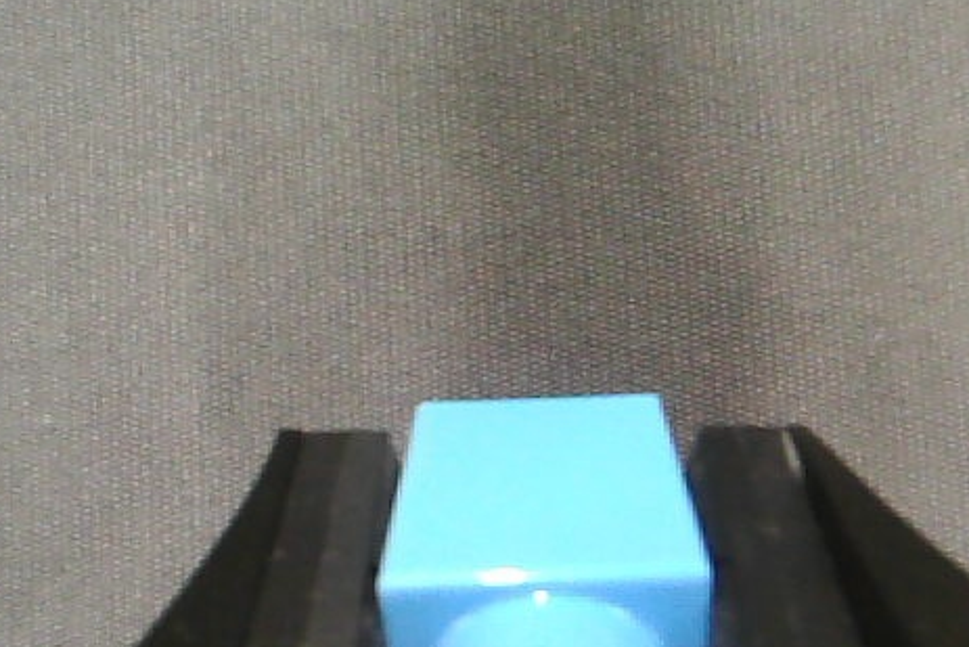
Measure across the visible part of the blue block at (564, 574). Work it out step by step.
Real span ≈ 2.6 cm
Edge pixels: (382, 568), (710, 580)
Span in the image = sqrt((710 - 382)^2 + (580 - 568)^2) = 328 px
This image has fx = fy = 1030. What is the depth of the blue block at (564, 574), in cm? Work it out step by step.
Distance from the camera = focal length * real span / span in the image = 1030 * 2.6 / 328 = 8.2 cm
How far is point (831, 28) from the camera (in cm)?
25.3
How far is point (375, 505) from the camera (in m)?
0.093
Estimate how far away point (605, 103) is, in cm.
25.4
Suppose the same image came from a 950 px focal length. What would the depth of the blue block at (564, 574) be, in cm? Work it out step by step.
Distance from the camera = focal length * real span / span in the image = 950 * 2.6 / 328 = 7.5 cm
